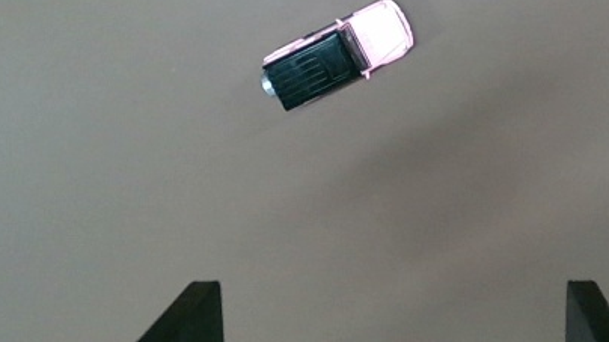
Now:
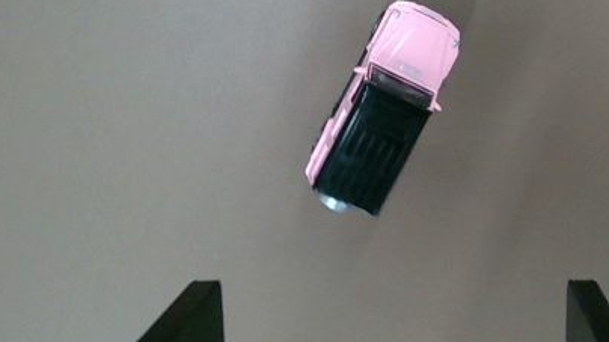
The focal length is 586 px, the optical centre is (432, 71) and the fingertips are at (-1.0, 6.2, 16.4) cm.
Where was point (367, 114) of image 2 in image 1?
[325, 49]
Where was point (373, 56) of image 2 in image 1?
[352, 20]
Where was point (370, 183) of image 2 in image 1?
[297, 88]
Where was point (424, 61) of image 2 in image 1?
[379, 44]
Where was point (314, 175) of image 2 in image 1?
[268, 62]
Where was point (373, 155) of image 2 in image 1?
[310, 74]
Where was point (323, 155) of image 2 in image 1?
[282, 54]
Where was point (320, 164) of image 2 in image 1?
[276, 58]
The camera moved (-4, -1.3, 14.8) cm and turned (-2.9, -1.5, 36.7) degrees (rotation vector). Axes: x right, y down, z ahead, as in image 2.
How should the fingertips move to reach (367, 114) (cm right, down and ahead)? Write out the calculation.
In image 1: (325, 49)
Lens distortion: small
Corrected for the turn = (325, 49) rotated by (2.9, 1.5, -36.7) degrees = (339, 85)
Shift in y = 85 - 114 = -29 px
Pixels from centre = 85 - 71 = 14 px
Depth = (focal length · move down - pixels from centre · move ahead) / shift = (586 · (-1.3) - 14 · 14.8) / (-29) = (-761.8 - 207.2) / (-29) = -969 / (-29) = 33.4 cm
Right of the camera = (x - centre x) · depth / focal length = (367 - 432) · 33.4 / 586 = -3.7 cm
Down from the camera = (y - centre y) · depth / focal length = (114 - 71) · 33.4 / 586 = 2.5 cm
Offset = (right, down, depth) - fingertips = (-3.7, 2.5, 33.4) - (-1.0, 6.2, 16.4) = (-2.7, -3.7, 17.0) cm
If I closed now, would that point be between the fingertips? no
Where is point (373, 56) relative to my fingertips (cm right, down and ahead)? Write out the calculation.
In image 1: (352, 20)
Lens distortion: small
Corrected for the turn = (352, 20) rotated by (2.9, 1.5, -36.7) degrees = (343, 46)
Shift in x = 343 - 373 = -30 px
Pixels from centre = 343 - 432 = -89 px
Depth = (focal length · move right - pixels from centre · move ahead) / shift = (586 · (-4) - (-89) · 14.8) / (-30) = (-2344 - (-1317.2)) / (-30) = -1026.8 / (-30) = 34.2 cm
Right of the camera = (x - centre x) · depth / focal length = (373 - 432) · 34.2 / 586 = -3.4 cm
Down from the camera = (y - centre y) · depth / focal length = (56 - 71) · 34.2 / 586 = -0.9 cm
Offset = (right, down, depth) - fingertips = (-3.4, -0.9, 34.2) - (-1.0, 6.2, 16.4) = (-2.4, -7.1, 17.8) cm
If I closed now, would that point be between the fingertips? no
